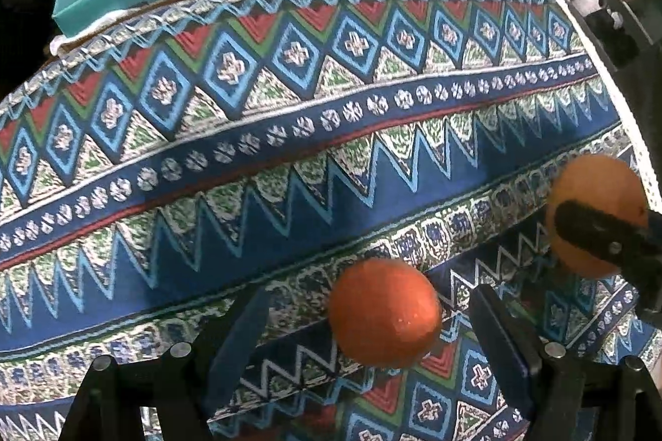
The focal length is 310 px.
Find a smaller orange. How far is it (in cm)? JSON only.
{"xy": [385, 313], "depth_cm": 11.1}
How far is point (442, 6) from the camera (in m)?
0.18
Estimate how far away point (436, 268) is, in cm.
16.0
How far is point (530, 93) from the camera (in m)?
0.20
